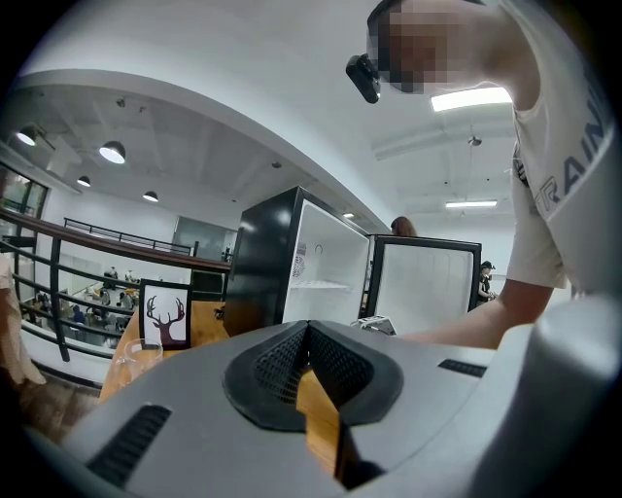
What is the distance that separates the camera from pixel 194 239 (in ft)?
14.771

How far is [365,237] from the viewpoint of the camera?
0.558m

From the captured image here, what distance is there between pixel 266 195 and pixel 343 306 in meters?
4.156

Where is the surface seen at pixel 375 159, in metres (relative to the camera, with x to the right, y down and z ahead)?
(1.391, -1.861, 2.576)

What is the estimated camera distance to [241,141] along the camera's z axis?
2141 millimetres

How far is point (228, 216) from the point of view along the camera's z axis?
4.838 m

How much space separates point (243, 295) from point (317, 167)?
5.147 feet

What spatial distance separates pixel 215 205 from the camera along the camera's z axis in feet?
14.704

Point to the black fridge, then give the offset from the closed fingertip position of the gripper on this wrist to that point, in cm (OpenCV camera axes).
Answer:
(256, 263), offset (-14.3, -1.8, 26.2)

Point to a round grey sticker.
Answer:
[298, 263]

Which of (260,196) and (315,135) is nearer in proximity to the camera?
(315,135)

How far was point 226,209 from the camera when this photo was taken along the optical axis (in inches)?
186.50

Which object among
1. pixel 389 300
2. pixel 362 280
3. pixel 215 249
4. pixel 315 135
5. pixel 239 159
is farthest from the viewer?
pixel 215 249

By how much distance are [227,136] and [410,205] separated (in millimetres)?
4858

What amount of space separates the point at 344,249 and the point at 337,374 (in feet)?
1.924

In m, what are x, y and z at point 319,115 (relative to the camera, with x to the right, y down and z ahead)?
(0.149, -1.735, 1.500)

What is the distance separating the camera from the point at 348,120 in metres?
1.905

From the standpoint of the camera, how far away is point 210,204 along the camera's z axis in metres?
4.387

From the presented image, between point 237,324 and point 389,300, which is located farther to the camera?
point 389,300
